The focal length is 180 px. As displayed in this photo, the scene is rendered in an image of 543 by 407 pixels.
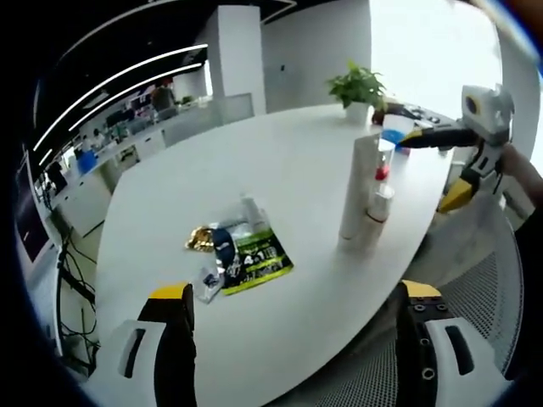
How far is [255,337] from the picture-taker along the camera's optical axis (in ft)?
0.605

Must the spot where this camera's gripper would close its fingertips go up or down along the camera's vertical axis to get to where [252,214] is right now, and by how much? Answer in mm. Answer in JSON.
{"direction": "up", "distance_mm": 38}

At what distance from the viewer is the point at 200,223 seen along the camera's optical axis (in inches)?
13.74

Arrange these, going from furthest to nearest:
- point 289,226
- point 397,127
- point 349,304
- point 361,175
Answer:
point 397,127 > point 289,226 > point 349,304 > point 361,175

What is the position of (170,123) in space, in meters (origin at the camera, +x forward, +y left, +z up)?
(0.929, 0.817, 0.581)

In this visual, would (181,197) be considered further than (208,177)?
No

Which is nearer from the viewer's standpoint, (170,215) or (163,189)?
(170,215)

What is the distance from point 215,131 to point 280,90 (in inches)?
95.72

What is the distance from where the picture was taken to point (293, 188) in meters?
0.420

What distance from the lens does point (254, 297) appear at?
23.1cm

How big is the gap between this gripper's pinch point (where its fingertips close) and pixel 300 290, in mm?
131

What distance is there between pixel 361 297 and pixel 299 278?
0.318 feet

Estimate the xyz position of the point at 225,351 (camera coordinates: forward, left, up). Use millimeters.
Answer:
(166, 83, -185)

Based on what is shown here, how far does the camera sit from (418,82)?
1246 mm

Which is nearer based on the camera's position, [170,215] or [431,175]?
[170,215]

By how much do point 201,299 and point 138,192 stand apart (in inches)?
20.64

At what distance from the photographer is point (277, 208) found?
1.221 ft

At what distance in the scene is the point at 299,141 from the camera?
26.22 inches

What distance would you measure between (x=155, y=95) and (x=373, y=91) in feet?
12.825

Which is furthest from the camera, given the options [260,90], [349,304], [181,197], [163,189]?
[260,90]

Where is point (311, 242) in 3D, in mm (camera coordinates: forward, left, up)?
(301, -38, -57)

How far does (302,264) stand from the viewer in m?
0.269

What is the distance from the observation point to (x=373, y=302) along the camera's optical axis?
20.8cm

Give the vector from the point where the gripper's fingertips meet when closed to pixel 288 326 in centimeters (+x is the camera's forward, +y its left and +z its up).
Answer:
(7.3, -0.2, -10.2)

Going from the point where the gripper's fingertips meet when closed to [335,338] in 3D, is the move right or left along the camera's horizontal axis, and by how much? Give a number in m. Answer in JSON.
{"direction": "right", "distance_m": 0.060}

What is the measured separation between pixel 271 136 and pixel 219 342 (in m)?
0.730

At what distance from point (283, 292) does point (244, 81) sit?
2802 mm
